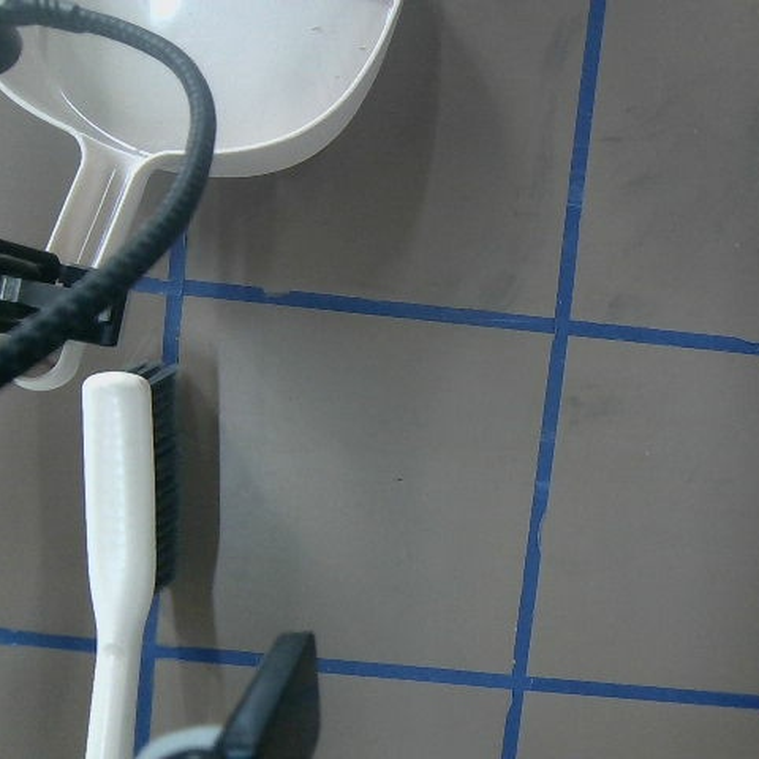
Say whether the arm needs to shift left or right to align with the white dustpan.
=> left
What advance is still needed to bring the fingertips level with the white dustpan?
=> 30.8cm
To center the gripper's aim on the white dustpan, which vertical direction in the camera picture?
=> up
